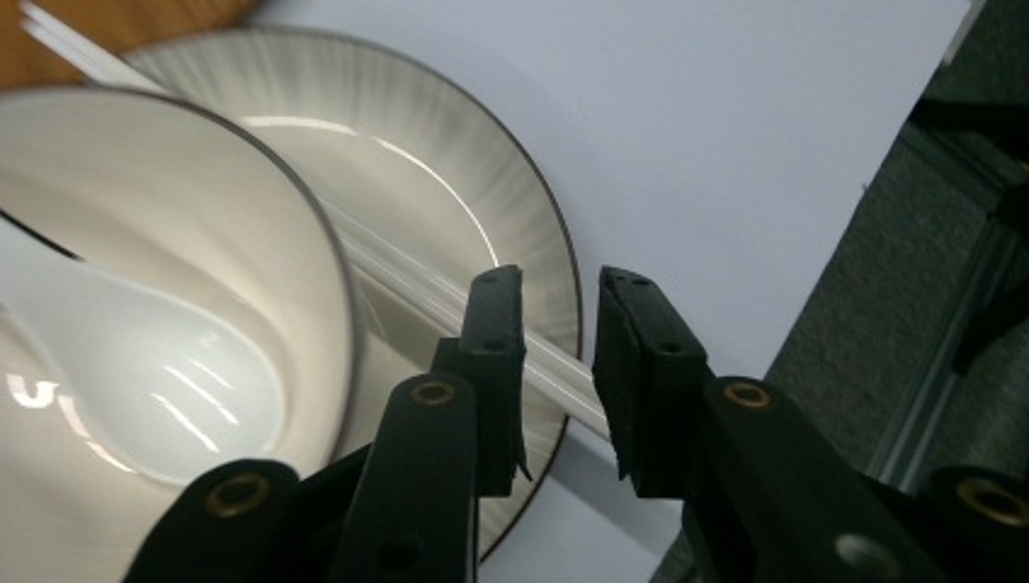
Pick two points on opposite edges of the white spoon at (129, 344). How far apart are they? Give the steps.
Actual span: about 4.1 cm
Edge pixels: (87, 431), (154, 293)
Apparent span = sqrt((154 - 87)^2 + (431 - 293)^2) = 153 px
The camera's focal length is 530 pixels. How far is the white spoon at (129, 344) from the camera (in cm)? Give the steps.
Distance = focal length * actual span / apparent span = 530 * 4.1 / 153 = 14.2 cm
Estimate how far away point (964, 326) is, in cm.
99.4
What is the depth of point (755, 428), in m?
0.064
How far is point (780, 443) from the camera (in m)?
0.061
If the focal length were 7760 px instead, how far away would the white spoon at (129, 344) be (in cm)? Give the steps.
Distance = focal length * actual span / apparent span = 7760 * 4.1 / 153 = 207.9 cm
